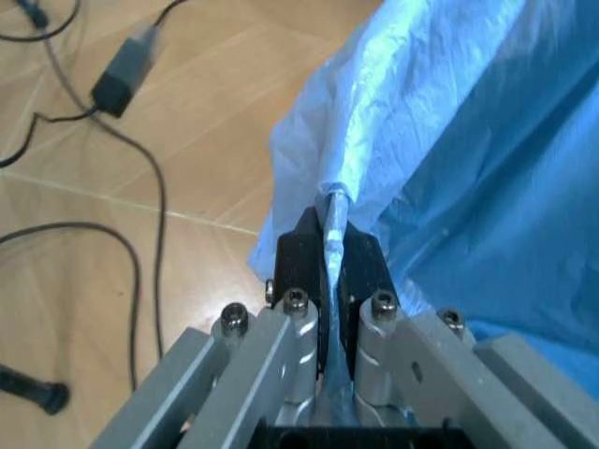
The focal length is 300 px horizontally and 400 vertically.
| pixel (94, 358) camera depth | 0.46m |
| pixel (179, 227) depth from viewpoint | 0.54m |
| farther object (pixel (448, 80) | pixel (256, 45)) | pixel (256, 45) |
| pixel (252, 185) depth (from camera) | 0.58m |
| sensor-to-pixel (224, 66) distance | 0.66m |
